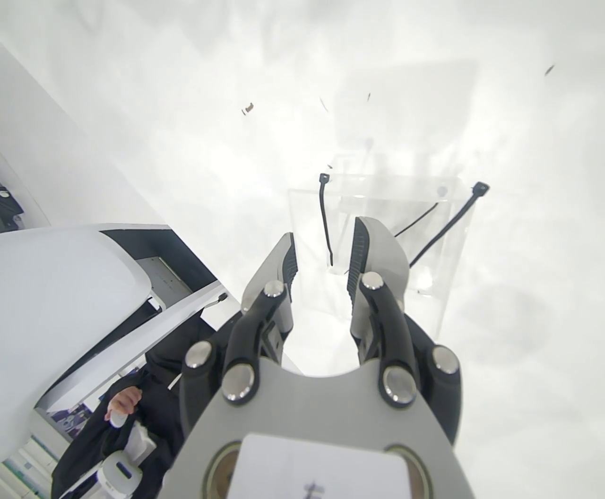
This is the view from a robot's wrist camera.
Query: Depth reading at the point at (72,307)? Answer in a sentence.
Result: In camera coordinates, the point at (72,307) has a depth of 0.252 m.
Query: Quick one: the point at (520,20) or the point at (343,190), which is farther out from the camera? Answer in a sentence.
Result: Ranking the point at (343,190) and the point at (520,20) by depth, the farther comes out as the point at (343,190).
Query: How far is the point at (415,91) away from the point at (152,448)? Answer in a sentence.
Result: A string stretched from the point at (415,91) to the point at (152,448) would measure 1.402 m.
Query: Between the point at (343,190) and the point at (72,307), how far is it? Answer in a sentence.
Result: The segment joining the point at (72,307) and the point at (343,190) has a length of 0.350 m.
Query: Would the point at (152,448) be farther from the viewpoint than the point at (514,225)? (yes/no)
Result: yes
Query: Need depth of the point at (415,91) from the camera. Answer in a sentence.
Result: Along the camera's viewing axis, the point at (415,91) is 0.111 m out.
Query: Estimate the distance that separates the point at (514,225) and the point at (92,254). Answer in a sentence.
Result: The segment joining the point at (514,225) and the point at (92,254) has a length of 0.450 m.
